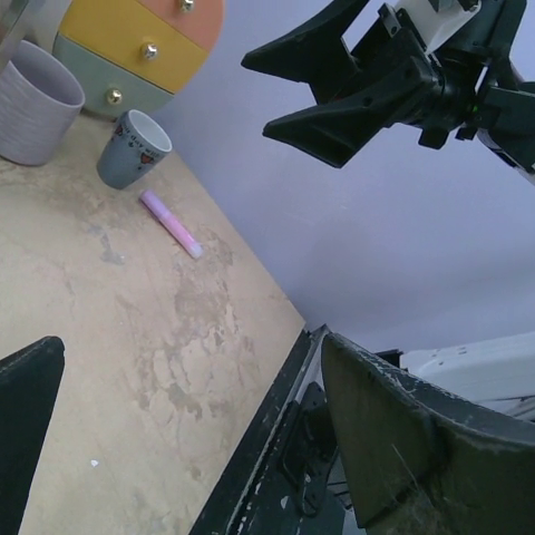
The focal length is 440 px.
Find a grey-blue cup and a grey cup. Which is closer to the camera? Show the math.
Grey-blue cup: pixel (138, 144), depth ≈ 51.9 cm
Grey cup: pixel (32, 106), depth ≈ 41.4 cm
Compare the depths: 41.4 < 51.9
Answer: grey cup
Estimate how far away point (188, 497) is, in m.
0.375
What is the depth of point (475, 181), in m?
0.673
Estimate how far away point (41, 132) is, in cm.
43.8
